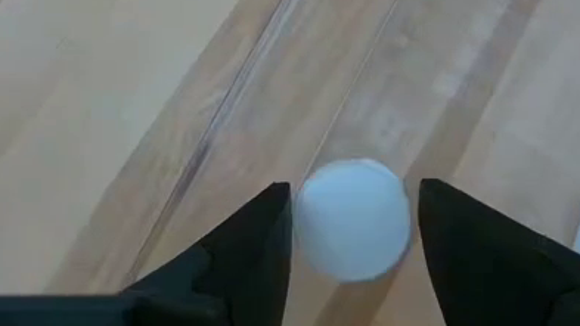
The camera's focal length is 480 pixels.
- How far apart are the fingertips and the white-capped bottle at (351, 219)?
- 0.9cm in a straight line.
